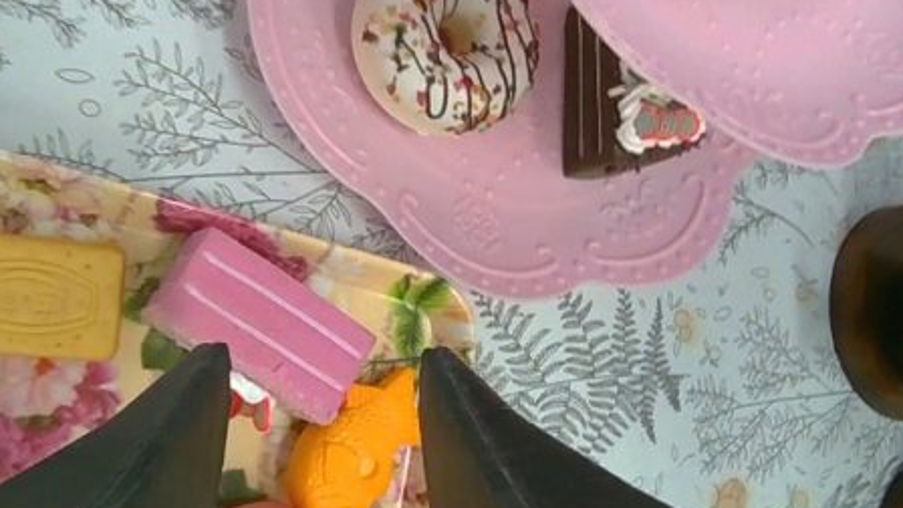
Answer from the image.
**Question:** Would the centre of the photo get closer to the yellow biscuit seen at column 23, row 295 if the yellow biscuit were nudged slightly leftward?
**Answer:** No

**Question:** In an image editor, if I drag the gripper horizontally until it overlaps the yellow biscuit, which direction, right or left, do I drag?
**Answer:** Left

